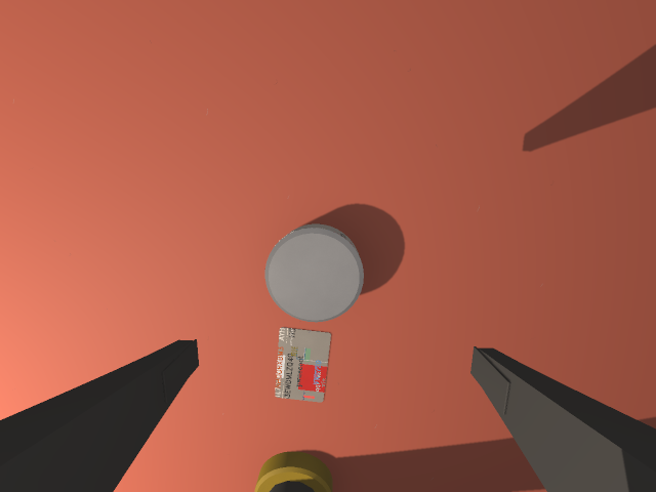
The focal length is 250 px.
Question: What's the camera depth reading for pixel (600, 375)?
Answer: approximately 25.5 centimetres

Question: Tell me the distance from the viewpoint to the can at (315, 273).
Answer: approximately 20.6 centimetres

Question: Let me check the distance from the can at (315, 273) to the card at (301, 364).
Answer: approximately 12.0 centimetres

Question: If I'm looking through this camera, how far away is the card at (301, 364)?
Answer: approximately 26.3 centimetres

